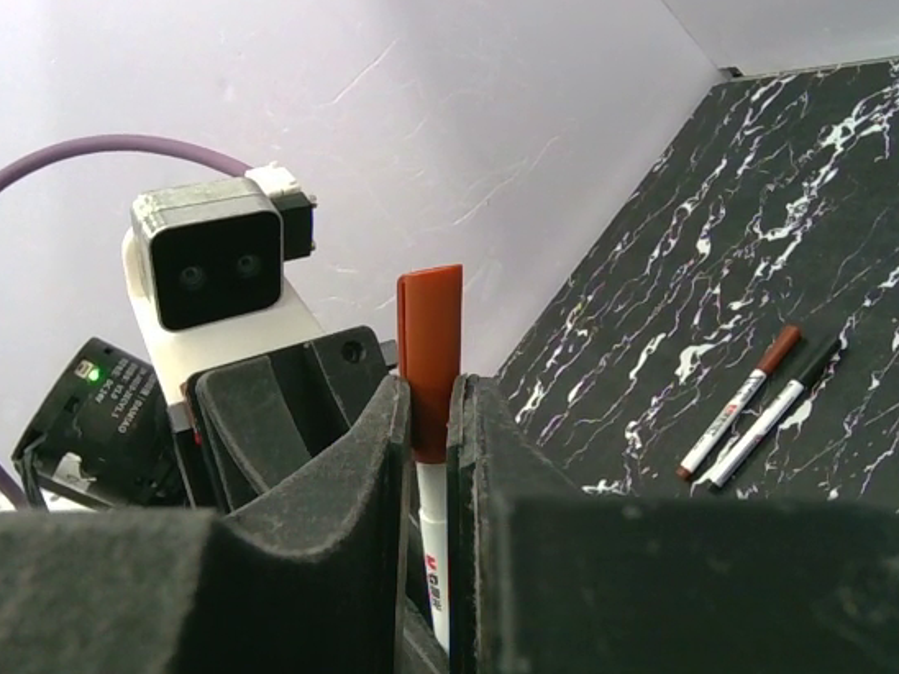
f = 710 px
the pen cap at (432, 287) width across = 12mm
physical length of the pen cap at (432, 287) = 39mm
